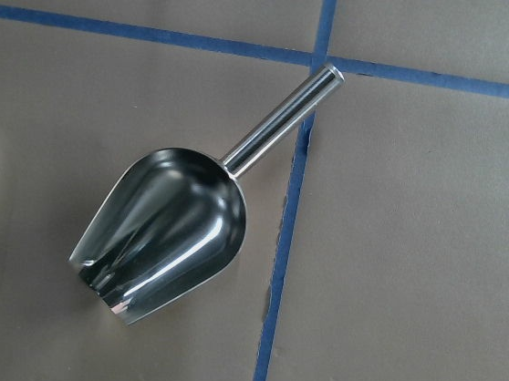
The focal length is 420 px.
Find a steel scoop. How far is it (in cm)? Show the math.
Location: (167, 228)
Edges: (99, 294), (330, 64)
Size in pixels = sqrt((330 - 99)^2 + (294 - 64)^2) = 326 px
True size: about 23.5 cm
Depth = focal length * true size / size in pixels = 420 * 23.5 / 326 = 30.3 cm
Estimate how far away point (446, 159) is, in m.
0.320
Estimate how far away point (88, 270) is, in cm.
32.4
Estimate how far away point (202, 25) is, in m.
0.322
